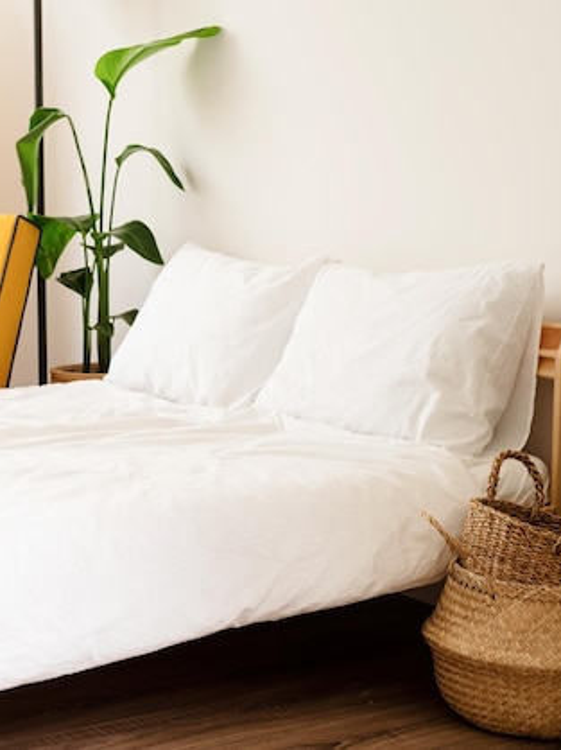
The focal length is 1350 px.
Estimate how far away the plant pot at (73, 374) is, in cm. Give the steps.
Edge pixels: (49, 378), (105, 373)
Physical size ≈ 17.3 cm
Size in the image = √((105 - 49)² + (378 - 373)²) = 56 px
Distance = focal length · physical size / size in the image = 1350 · 17.3 / 56 = 417.1 cm
